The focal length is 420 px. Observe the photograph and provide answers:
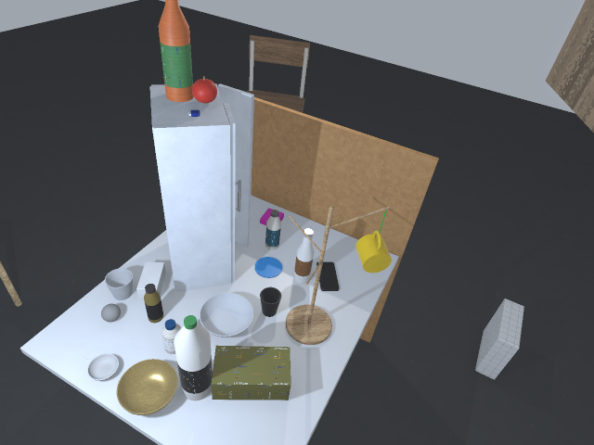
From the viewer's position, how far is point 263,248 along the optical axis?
1.640 metres

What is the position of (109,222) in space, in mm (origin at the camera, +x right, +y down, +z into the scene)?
(-1145, 3, 2560)

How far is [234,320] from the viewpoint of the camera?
1370 millimetres

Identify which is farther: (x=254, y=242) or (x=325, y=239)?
(x=254, y=242)

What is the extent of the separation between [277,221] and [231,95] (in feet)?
1.627

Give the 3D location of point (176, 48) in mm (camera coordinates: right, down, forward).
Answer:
(-305, -442, 1062)

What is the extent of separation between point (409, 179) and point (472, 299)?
1231mm

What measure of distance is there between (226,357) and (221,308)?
0.245m

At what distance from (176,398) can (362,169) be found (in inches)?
38.51

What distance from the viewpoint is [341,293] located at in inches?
59.34

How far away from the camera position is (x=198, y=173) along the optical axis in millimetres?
1155

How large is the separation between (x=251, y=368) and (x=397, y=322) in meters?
1.245

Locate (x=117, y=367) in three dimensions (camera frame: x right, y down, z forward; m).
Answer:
(-0.510, 0.413, 1.188)

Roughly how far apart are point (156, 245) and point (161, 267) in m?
0.182

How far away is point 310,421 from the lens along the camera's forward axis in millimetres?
1150

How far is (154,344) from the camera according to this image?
128.0 cm

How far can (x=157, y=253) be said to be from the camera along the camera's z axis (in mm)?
1566

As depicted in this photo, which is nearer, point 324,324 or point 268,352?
point 268,352

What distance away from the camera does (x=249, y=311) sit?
1.373 meters

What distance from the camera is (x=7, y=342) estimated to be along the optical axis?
1.902 meters

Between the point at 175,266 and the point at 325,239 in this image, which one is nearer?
the point at 325,239

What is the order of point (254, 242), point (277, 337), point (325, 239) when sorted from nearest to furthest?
point (325, 239) < point (277, 337) < point (254, 242)

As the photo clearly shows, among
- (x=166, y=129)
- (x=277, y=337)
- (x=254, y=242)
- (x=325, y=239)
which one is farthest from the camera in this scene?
(x=254, y=242)
